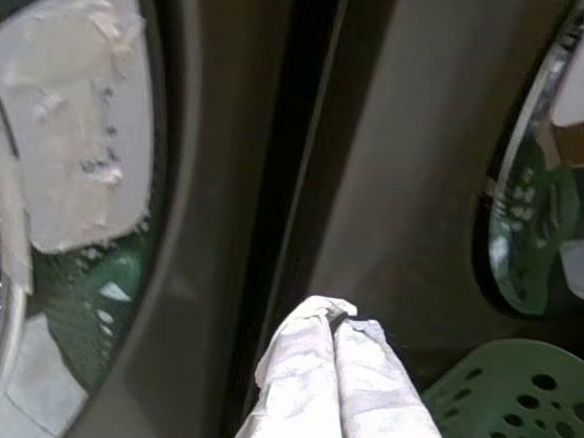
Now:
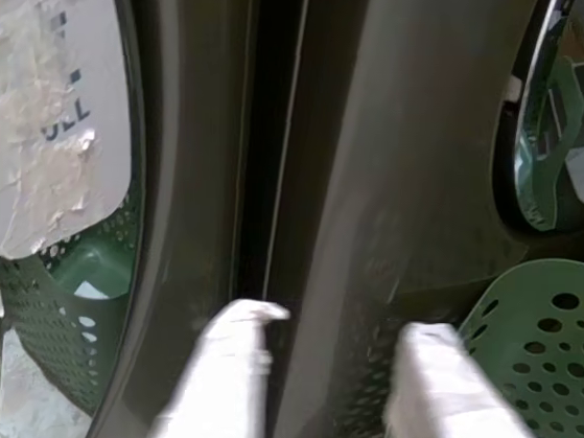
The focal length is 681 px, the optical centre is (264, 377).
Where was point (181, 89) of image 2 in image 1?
[196, 148]
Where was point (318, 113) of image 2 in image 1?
[318, 180]
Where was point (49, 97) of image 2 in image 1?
[89, 142]
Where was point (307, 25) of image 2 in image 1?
[315, 112]
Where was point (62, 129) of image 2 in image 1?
[97, 166]
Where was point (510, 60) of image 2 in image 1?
[483, 162]
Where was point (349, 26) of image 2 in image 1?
[347, 118]
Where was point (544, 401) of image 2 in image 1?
out of view
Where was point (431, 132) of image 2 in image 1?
[414, 211]
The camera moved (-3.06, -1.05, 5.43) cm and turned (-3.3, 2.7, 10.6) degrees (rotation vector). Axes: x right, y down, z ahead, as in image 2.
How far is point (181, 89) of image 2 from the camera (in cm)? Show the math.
In image 1: (196, 148)
Lens distortion: small
Corrected for the turn = (196, 148) rotated by (3.3, -2.7, -10.6) degrees = (116, 122)
Parallax in x = 116 - 181 = -65 px
Pixels from centre = 116 - 264 = -148 px
Depth = (focal length * move right - pixels from centre * move ahead) / parallax = (681 * (-3.06) - (-148) * 5.43) / (-65) = (-2083.86 - (-803.64)) / (-65) = -1280.22 / (-65) = 19.7 cm
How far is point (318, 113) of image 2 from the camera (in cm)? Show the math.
In image 1: (318, 180)
Lens distortion: small
Corrected for the turn = (318, 180) rotated by (3.3, -2.7, -10.6) degrees = (245, 133)
Parallax in x = 245 - 318 = -73 px
Pixels from centre = 245 - 264 = -19 px
Depth = (focal length * move right - pixels from centre * move ahead) / parallax = (681 * (-3.06) - (-19) * 5.43) / (-73) = (-2083.86 - (-103.17)) / (-73) = -1980.69 / (-73) = 27.1 cm
